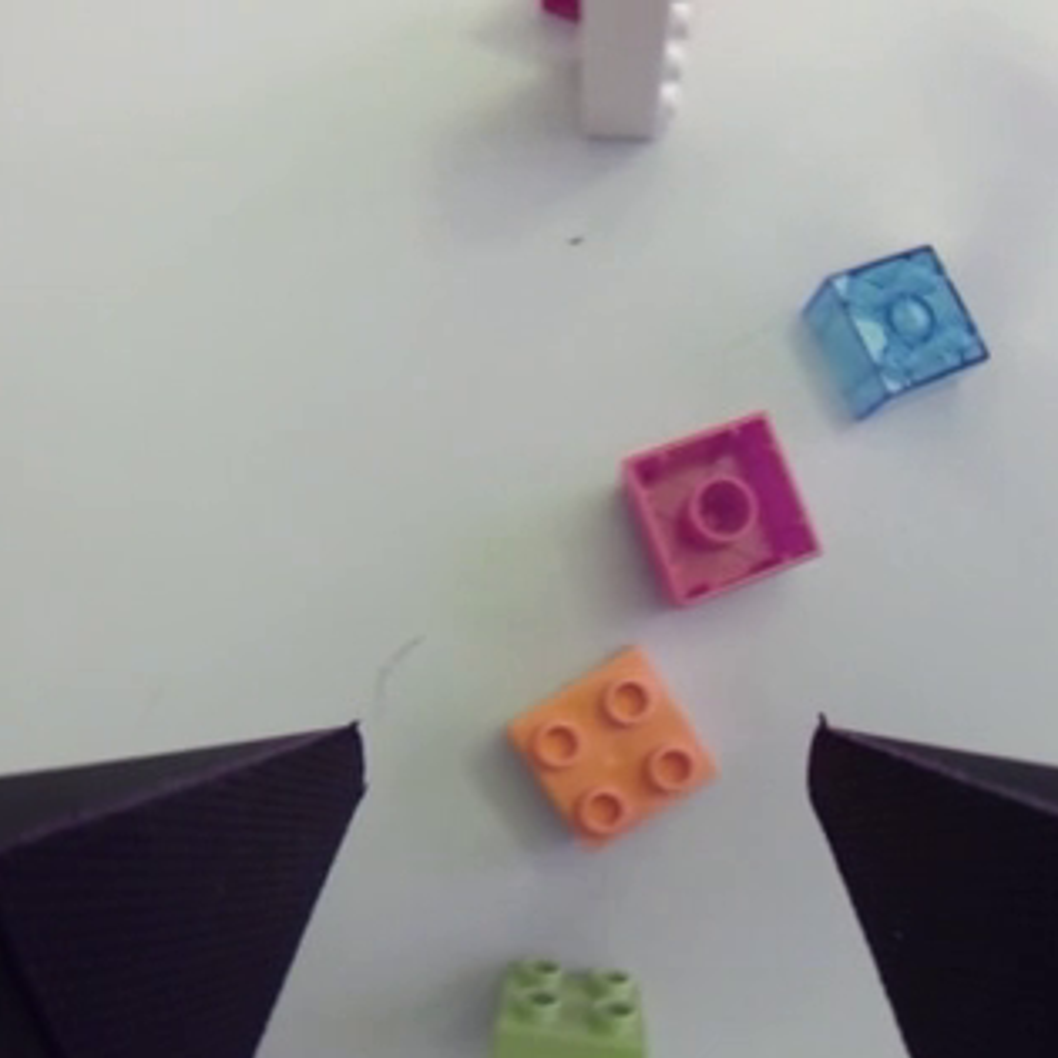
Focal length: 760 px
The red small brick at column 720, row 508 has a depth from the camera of 153 millimeters.
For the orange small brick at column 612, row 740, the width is 34 millimeters.
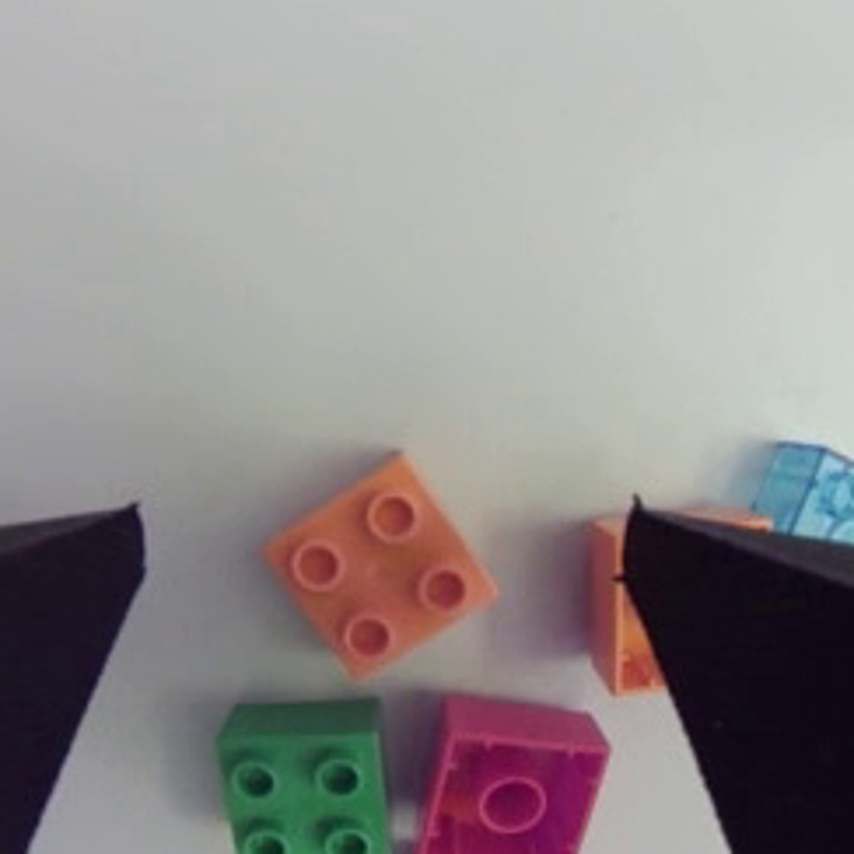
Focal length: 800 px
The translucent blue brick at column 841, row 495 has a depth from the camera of 134 millimeters.
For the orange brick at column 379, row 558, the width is 32 millimeters.
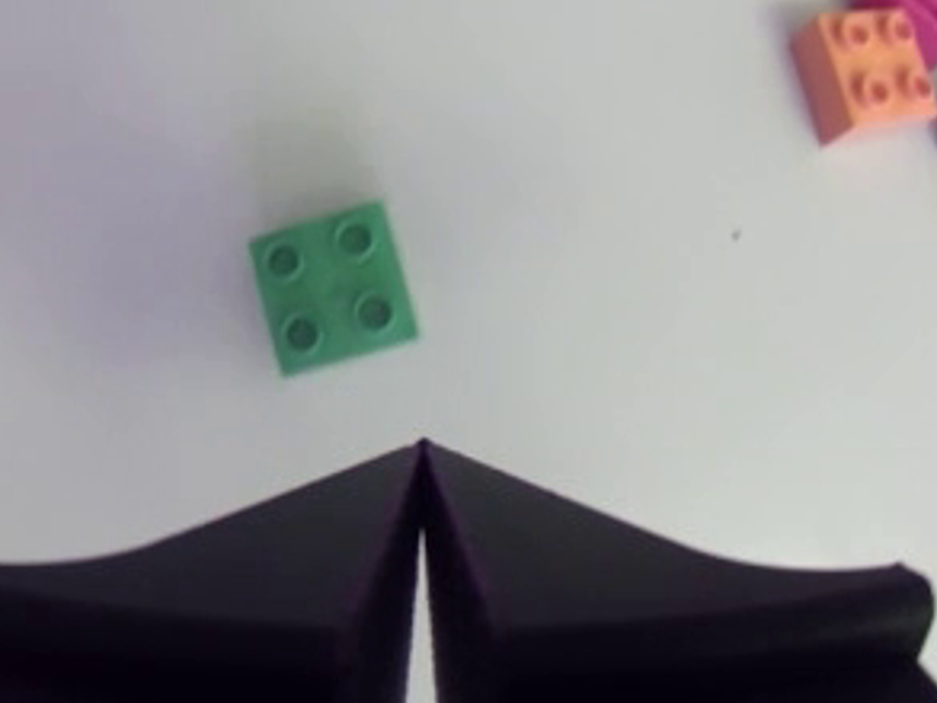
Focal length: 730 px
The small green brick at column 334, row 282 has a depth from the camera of 155 millimeters.
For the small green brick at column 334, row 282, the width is 31 millimeters.
